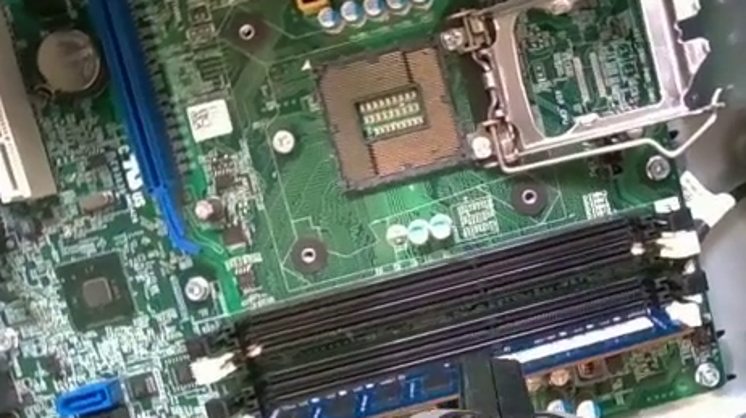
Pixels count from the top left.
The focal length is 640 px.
1. From this vantage point, how far off is the green motherboard? (in millimeters) Leave out the unit.
210
2. Can you tell whether the bare processor socket is broader than 20 mm? Answer yes or no.
Yes
3. The green motherboard at pixel (251, 179) is how far from the bare processor socket at pixel (389, 108)? (in millimeters) Leave out the unit.
51
4. What depth does the camera see the blue strip at? (in millimeters) Leave out the unit.
193
